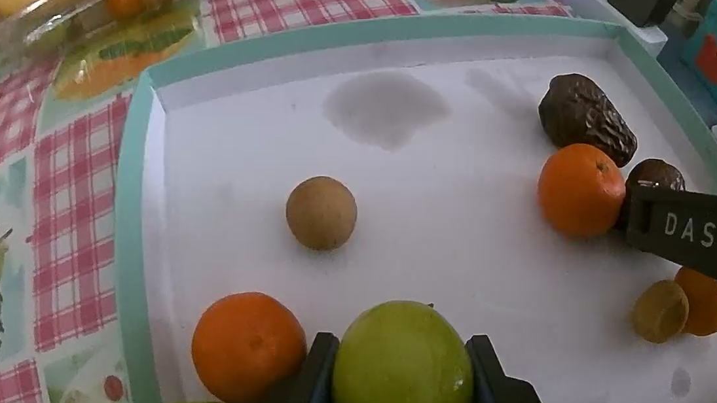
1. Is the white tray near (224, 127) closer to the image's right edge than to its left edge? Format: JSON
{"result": "no"}
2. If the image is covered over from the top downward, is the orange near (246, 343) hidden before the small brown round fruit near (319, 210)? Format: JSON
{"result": "no"}
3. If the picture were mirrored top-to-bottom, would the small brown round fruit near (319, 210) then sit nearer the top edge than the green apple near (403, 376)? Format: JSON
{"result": "no"}
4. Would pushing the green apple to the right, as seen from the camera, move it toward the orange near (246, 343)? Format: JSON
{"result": "no"}
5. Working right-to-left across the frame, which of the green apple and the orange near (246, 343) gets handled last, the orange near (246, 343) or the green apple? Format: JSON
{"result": "the orange"}
